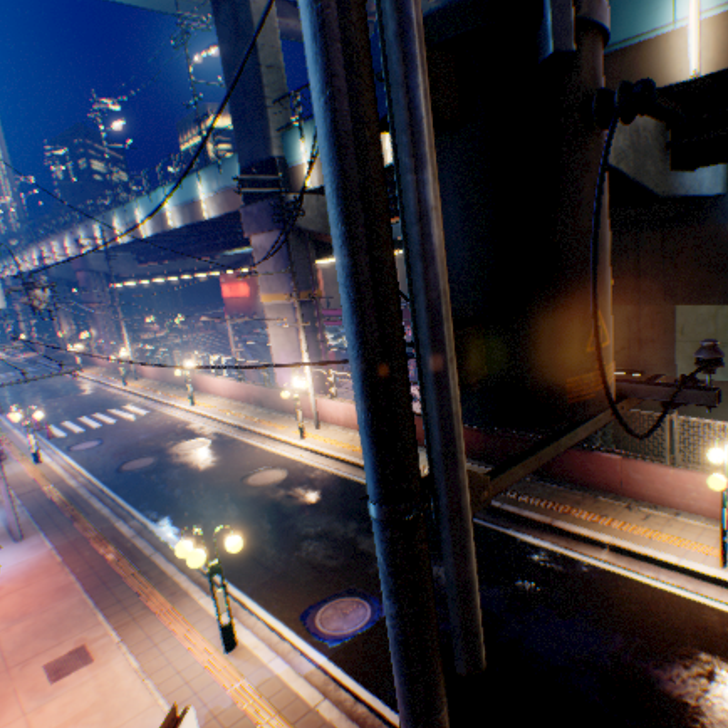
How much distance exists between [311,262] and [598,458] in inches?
621

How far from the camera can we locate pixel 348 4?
63.2 inches

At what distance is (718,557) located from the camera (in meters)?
9.67

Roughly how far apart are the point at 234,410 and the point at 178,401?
4984 mm

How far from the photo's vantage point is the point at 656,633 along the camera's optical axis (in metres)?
8.42

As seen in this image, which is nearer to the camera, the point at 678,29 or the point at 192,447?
the point at 678,29

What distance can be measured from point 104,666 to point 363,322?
10461mm

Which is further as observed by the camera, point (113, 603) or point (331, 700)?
point (113, 603)

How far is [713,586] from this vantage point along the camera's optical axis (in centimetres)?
922

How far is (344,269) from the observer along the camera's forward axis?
178 centimetres

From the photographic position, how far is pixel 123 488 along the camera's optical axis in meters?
18.4

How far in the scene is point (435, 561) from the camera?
11.5m

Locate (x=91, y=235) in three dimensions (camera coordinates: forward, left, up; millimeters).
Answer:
(47387, 22782, 10824)

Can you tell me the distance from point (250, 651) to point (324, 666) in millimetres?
1330

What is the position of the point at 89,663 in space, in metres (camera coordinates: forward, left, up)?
(9.76, 4.74, -5.23)

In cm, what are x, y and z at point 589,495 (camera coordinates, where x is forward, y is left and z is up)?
(1276, -557, -323)

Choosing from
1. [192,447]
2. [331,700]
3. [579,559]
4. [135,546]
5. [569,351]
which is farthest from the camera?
[192,447]

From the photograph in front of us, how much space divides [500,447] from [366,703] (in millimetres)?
8363

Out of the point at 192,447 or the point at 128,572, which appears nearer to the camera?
the point at 128,572

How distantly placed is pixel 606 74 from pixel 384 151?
26.8 feet

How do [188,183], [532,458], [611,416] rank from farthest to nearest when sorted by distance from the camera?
[188,183]
[611,416]
[532,458]

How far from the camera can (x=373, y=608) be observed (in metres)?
10.3

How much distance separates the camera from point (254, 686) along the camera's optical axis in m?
8.54
